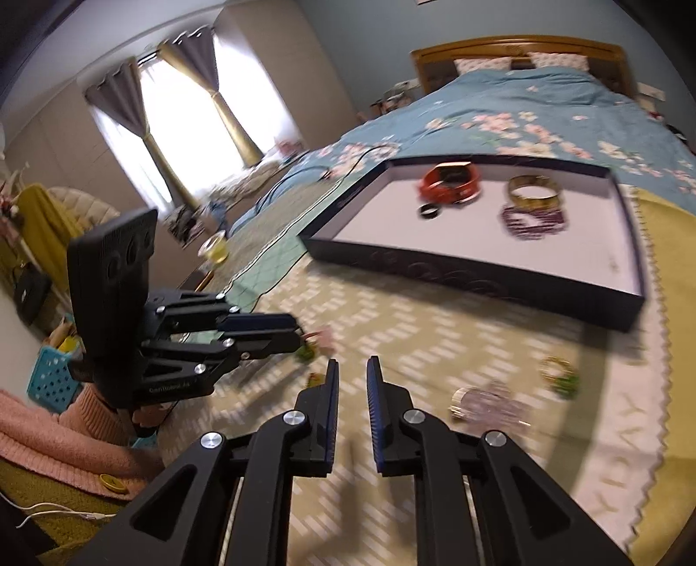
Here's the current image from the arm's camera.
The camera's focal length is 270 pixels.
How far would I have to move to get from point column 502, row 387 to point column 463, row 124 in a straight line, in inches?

28 in

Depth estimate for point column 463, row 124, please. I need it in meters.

0.54 m

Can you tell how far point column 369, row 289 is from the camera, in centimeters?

22 cm

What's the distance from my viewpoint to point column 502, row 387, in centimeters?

12 cm

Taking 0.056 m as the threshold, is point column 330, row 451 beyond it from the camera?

yes

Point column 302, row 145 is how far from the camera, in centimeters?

222 cm

